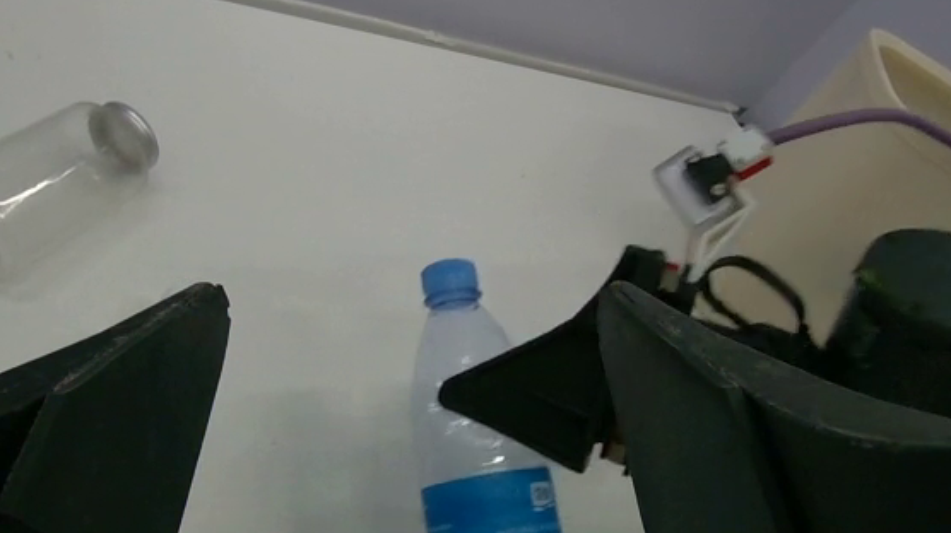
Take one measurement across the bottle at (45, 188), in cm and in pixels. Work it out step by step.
True size ≈ 7.5 cm
Edge pixels: (14, 133), (73, 236)
Apparent size = √((73 - 14)² + (236 - 133)²) = 119 px
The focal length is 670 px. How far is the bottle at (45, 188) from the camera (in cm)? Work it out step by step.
Depth = focal length × true size / apparent size = 670 × 7.5 / 119 = 42.2 cm
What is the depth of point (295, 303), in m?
0.48
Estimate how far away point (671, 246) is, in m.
0.72
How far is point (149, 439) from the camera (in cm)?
11.1
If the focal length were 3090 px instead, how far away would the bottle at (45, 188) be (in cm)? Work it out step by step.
Depth = focal length × true size / apparent size = 3090 × 7.5 / 119 = 194.7 cm
